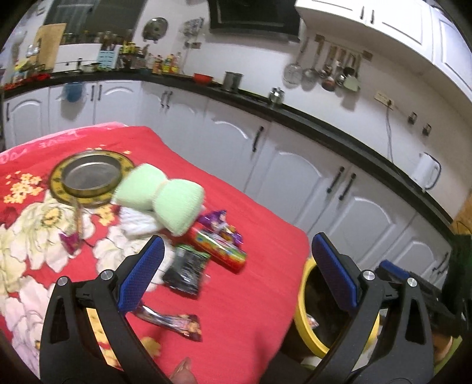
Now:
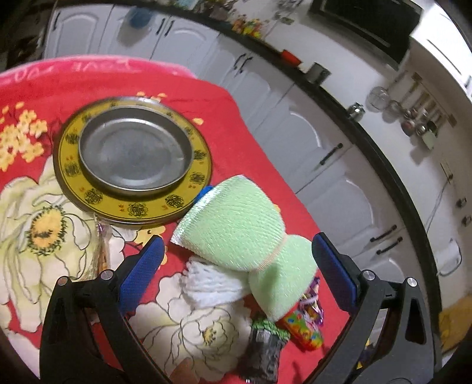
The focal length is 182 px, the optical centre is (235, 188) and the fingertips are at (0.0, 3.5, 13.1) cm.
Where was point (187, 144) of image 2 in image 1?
[120, 166]
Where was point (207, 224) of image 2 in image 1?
[124, 187]
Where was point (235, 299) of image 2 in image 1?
[153, 230]
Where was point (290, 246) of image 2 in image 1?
[170, 184]
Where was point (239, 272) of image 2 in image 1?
[148, 210]
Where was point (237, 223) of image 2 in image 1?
[138, 182]
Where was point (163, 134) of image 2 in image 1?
[106, 165]
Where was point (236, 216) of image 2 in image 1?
[137, 179]
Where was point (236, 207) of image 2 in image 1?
[137, 175]
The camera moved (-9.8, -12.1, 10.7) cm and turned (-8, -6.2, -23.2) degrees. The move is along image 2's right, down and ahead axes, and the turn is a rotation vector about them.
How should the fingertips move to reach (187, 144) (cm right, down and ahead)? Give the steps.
In image 1: (120, 166)
Lens distortion: too large to triangulate
Depth by eye ≈ 21.8 cm
Right of the camera ≈ -6.0 cm
Down from the camera ≈ -5.4 cm
From the fingertips = (right, down, depth) - fingertips = (-6.0, -5.4, 21.8) - (0.0, 3.5, 13.1) = (-6.0, -8.9, 8.7) cm
Between the fingers? no
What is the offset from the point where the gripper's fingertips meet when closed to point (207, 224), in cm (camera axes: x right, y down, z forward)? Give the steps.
In image 1: (124, 187)
Lens distortion: too large to triangulate
Depth by eye ≈ 13.7 cm
Right of the camera = (x - centre x) × depth / focal length = (207 - 235) × 13.7 / 182 = -2.1 cm
Down from the camera = (y - centre y) × depth / focal length = (224 - 188) × 13.7 / 182 = 2.7 cm
From the fingertips = (right, down, depth) - fingertips = (-2.1, 2.7, 13.7) - (0.0, 3.5, 13.1) = (-2.1, -0.8, 0.6) cm
Between the fingers? maybe
